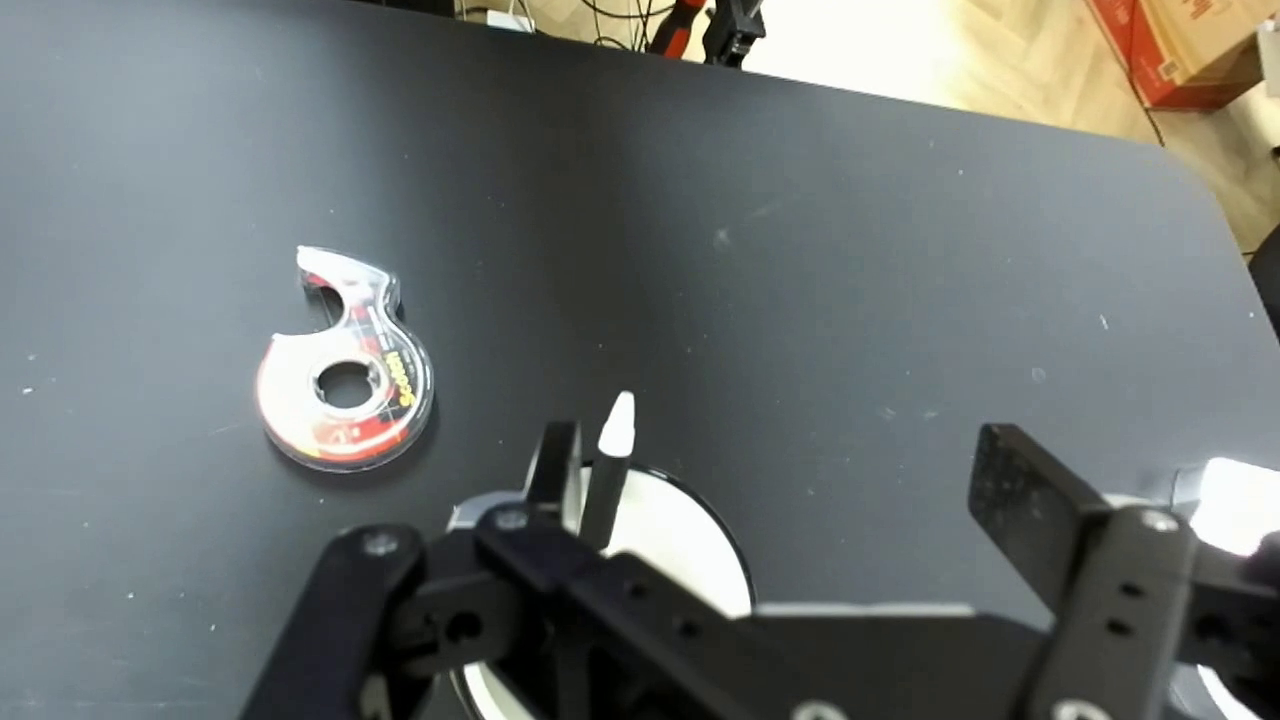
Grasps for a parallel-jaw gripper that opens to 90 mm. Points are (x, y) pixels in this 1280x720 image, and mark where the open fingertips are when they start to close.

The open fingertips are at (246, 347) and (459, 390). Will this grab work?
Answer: Yes

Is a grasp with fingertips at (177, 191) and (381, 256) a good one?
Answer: No

